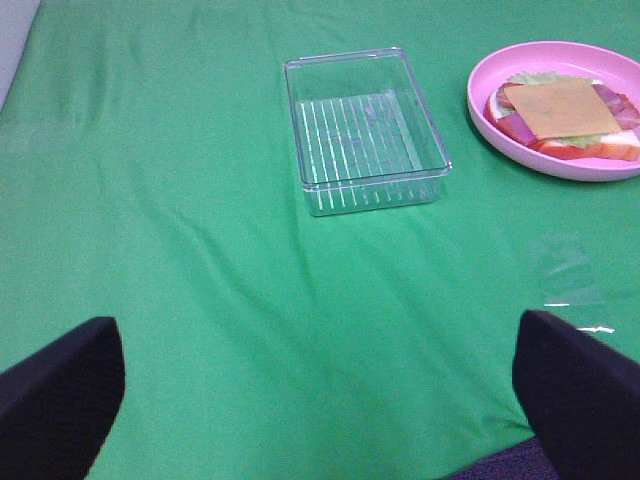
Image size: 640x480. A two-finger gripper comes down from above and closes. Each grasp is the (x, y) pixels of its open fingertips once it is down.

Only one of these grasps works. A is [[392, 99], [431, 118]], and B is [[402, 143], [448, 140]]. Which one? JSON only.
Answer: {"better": "B", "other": "slips"}

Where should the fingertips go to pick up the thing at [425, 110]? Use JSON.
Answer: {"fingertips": [[391, 117], [440, 118]]}

